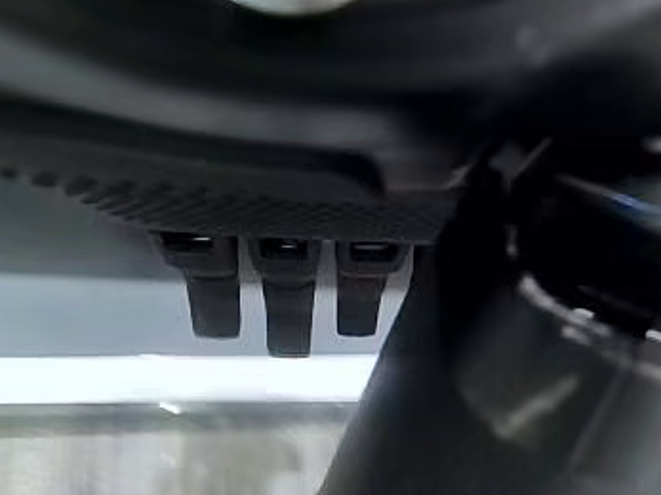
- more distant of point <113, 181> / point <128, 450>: point <128, 450>
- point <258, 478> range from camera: 23.4in
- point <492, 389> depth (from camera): 2.3in
